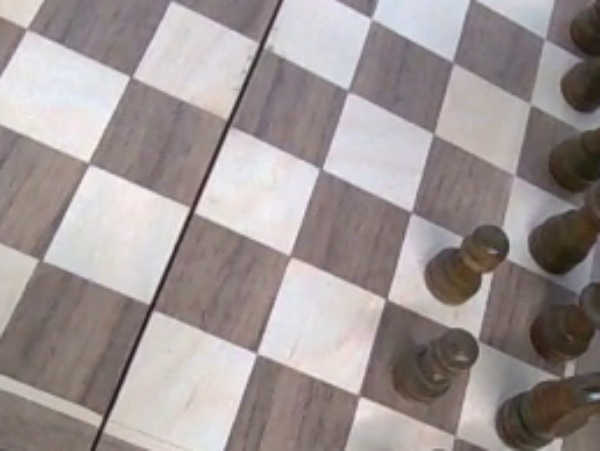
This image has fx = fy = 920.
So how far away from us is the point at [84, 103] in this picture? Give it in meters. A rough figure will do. About 0.25 meters.
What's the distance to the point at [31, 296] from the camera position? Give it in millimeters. Depth: 222 millimeters.
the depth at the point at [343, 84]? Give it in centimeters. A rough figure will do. 28 centimeters.
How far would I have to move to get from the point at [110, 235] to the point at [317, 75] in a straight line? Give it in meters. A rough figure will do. Estimated: 0.08 meters.
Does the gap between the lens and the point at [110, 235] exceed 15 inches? No
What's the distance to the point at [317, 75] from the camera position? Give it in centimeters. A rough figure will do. Looks like 28 centimeters.
